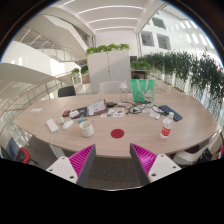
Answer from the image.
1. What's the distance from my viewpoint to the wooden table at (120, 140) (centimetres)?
51 centimetres
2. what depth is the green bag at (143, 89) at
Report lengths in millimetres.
844 millimetres
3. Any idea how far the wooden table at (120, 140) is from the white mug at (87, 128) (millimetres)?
215 millimetres
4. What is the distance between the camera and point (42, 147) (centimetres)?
127 centimetres
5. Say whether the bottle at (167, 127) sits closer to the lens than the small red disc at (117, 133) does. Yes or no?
Yes
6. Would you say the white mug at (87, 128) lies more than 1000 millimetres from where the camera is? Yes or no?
No
